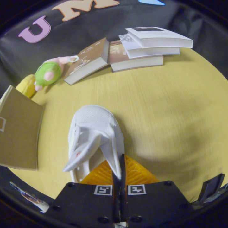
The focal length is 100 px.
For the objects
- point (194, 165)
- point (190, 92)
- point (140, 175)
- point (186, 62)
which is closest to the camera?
point (140, 175)

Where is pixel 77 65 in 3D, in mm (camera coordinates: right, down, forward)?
(-134, -200, 317)

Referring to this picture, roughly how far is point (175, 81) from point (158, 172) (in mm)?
250

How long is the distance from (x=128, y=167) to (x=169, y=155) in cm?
10.0

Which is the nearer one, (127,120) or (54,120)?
(127,120)

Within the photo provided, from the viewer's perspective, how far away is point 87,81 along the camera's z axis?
0.328m

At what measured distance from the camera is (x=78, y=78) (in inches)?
12.74

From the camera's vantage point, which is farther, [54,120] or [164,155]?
[54,120]

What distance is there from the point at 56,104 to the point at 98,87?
16.7cm

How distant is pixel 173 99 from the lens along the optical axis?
0.208 meters

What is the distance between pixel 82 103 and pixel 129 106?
0.453 ft

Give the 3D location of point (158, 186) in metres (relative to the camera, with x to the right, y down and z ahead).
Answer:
(0.035, 0.069, 0.059)

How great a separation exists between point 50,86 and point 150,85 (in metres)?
0.422

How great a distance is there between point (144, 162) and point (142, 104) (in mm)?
142

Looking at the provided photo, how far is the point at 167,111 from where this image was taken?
199mm

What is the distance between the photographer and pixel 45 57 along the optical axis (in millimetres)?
591

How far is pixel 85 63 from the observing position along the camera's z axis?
280 mm

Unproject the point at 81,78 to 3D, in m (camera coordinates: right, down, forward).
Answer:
(-0.111, -0.139, 0.324)

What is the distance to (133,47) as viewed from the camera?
0.238 meters

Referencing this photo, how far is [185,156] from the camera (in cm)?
14.5

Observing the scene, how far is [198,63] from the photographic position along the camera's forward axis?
0.804 feet

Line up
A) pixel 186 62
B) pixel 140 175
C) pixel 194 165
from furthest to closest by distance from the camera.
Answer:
pixel 186 62 → pixel 194 165 → pixel 140 175

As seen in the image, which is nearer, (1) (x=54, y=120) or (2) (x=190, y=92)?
(2) (x=190, y=92)
